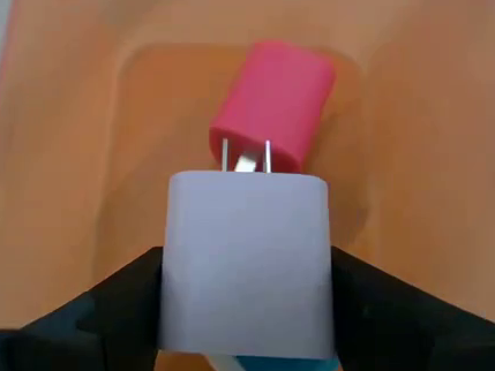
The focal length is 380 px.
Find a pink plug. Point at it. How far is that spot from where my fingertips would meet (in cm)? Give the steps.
Where the fingertips would meet: at (246, 264), depth ≈ 11.0 cm
Pink plug: at (267, 121), depth ≈ 12.4 cm
Ahead = object depth - fingertip depth = 12.4 - 11.0 = 1.4 cm
Right of the fingertips ≈ 0.8 cm
Down from the fingertips ≈ -4.5 cm
Total distance = sqrt(ahead^2 + right^2 + down^2) = sqrt(1.4^2 + 0.8^2 + (-4.5)^2) = 4.8 cm
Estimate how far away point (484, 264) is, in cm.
14.5
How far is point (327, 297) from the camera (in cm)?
8.7
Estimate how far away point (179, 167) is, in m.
0.156
